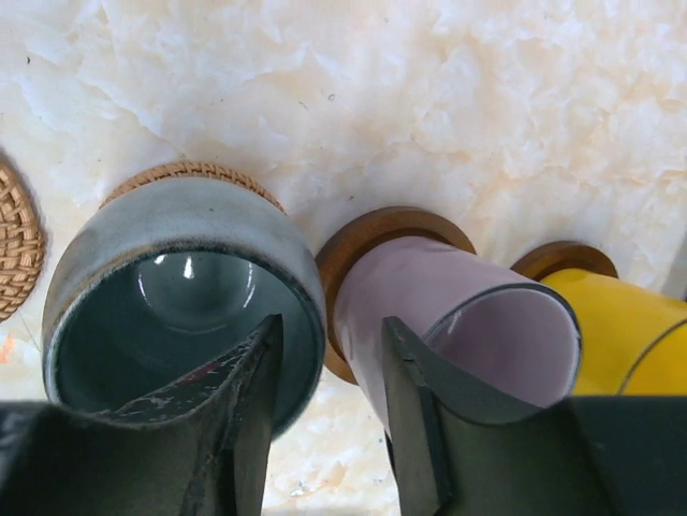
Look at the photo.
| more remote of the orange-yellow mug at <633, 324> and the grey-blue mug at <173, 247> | orange-yellow mug |
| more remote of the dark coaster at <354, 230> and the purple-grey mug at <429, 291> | dark coaster |
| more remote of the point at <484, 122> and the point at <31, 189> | point at <484, 122> |
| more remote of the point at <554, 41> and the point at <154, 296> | point at <554, 41> |
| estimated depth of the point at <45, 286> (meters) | 0.188 |
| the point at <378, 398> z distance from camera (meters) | 0.169 |
